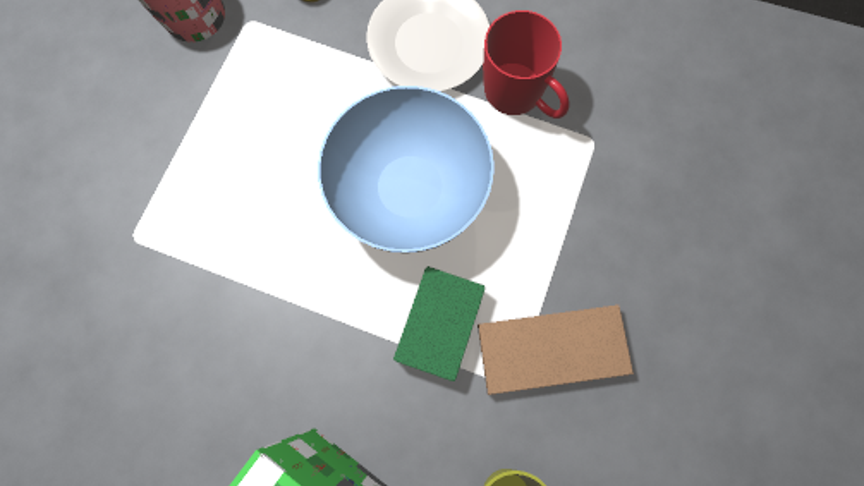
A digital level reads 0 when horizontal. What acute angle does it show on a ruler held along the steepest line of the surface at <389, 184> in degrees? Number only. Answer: 0
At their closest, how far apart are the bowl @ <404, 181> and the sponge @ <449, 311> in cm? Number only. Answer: 2.1
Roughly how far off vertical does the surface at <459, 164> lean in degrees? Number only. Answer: 46
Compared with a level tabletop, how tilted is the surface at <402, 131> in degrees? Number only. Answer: 45
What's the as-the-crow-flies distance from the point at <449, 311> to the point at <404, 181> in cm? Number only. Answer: 16.8
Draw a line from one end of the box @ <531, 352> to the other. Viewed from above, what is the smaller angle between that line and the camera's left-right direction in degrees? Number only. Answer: 7
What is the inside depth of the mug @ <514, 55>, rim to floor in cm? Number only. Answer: 10.4
